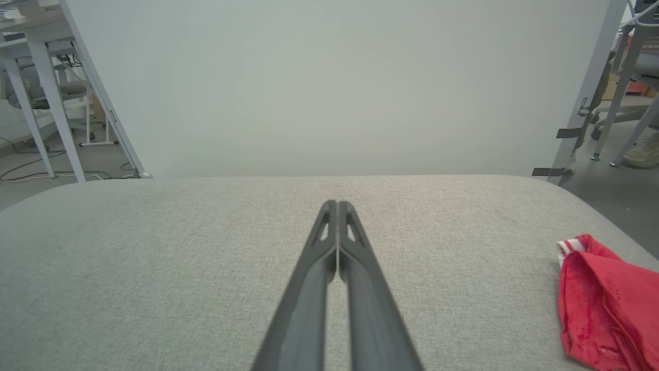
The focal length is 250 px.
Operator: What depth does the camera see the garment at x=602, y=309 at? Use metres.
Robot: Roughly 0.186 metres.
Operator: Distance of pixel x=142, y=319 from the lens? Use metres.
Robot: 0.231 metres, roughly.
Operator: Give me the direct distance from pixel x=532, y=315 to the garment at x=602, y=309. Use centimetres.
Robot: Estimated: 5.0 centimetres.
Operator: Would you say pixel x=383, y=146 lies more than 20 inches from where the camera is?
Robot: yes
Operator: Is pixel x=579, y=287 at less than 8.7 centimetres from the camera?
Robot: no
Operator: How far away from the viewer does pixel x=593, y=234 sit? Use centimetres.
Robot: I'd estimate 29.4 centimetres.
